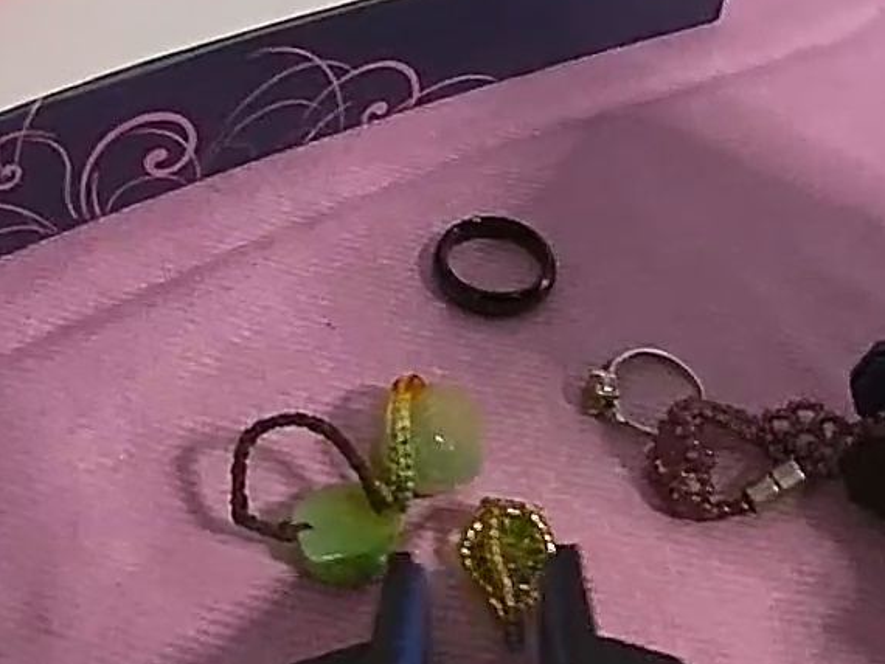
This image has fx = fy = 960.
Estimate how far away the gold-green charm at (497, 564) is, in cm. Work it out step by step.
Real size ≈ 1.6 cm
Endpoints: (484, 608), (518, 500)
Size in pixels = sqrt((518 - 484)^2 + (608 - 500)^2) = 113 px
Depth = focal length * real size / size in pixels = 960 * 1.6 / 113 = 13.6 cm
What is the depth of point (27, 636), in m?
0.121
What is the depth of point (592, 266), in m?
0.178
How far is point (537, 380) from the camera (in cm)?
16.0
